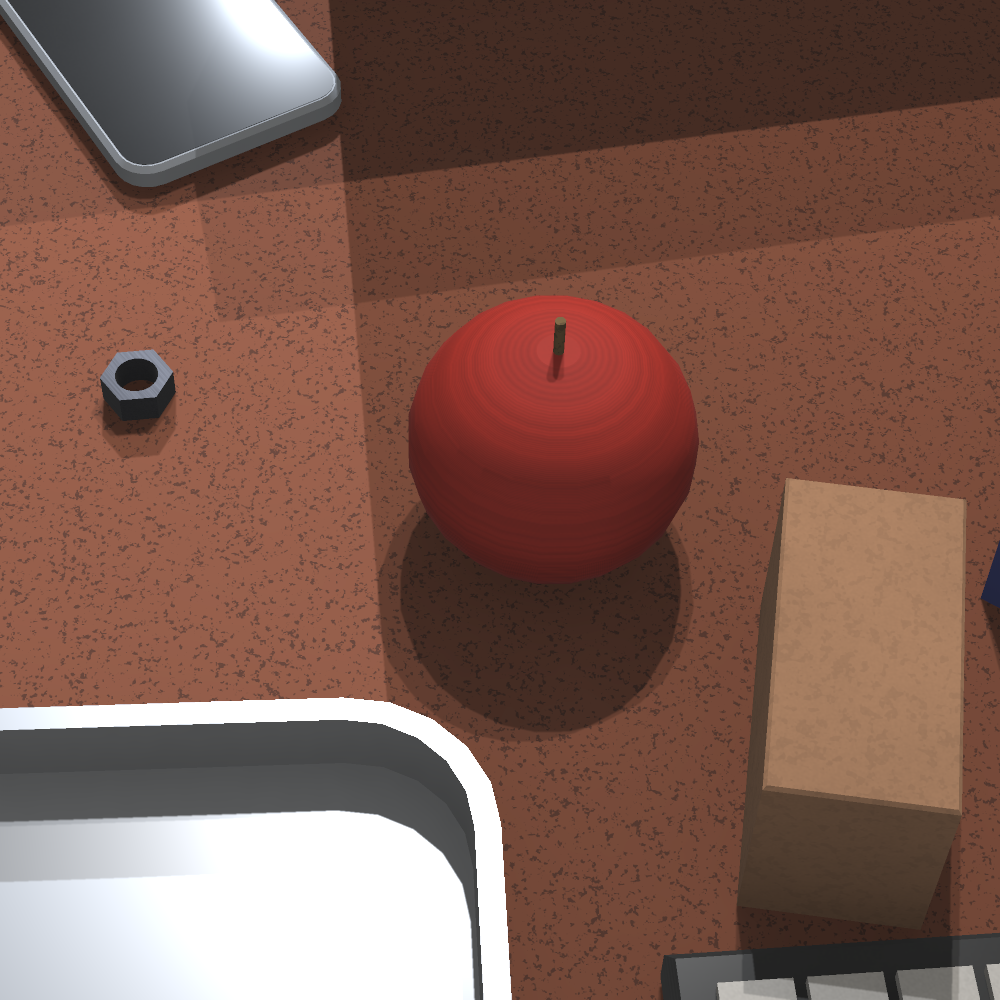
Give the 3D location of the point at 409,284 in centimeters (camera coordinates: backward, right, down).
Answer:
(-62.3, -2.4, -5.8)

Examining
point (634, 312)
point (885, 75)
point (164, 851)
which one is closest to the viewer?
point (164, 851)

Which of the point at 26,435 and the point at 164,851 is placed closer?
the point at 164,851

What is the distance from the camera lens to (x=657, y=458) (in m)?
0.53

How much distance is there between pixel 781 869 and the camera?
49.6 centimetres

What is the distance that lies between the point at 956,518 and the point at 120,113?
0.27 m

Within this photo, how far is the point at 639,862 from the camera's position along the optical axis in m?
0.52

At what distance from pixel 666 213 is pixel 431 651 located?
6.26 inches

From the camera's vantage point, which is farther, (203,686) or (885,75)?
(885,75)

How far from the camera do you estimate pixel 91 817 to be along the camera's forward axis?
518 millimetres

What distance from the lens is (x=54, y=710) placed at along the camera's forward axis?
0.51m

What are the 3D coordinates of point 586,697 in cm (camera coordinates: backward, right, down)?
(-54.4, 2.0, 4.6)

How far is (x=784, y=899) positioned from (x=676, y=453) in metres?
0.10

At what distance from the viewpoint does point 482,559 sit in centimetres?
54.1

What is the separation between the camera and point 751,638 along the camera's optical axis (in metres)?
0.56

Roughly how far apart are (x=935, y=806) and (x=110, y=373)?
242mm

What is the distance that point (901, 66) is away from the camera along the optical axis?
0.68m
